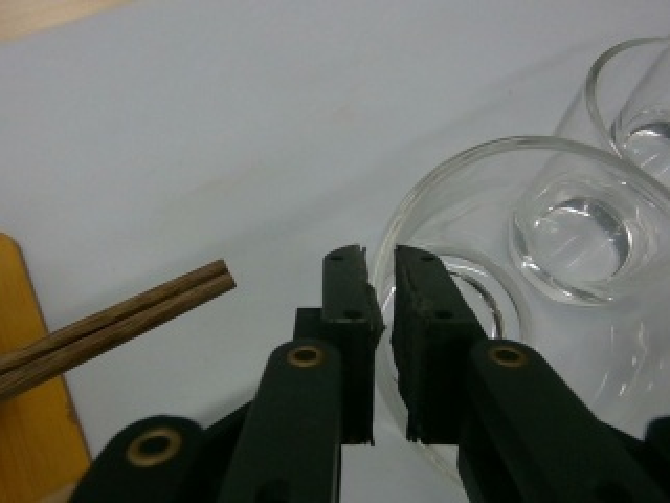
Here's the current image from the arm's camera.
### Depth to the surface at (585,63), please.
273 mm.

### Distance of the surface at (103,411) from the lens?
171 mm.

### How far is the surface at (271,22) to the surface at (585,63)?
193 mm.

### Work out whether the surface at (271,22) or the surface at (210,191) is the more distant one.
The surface at (271,22).

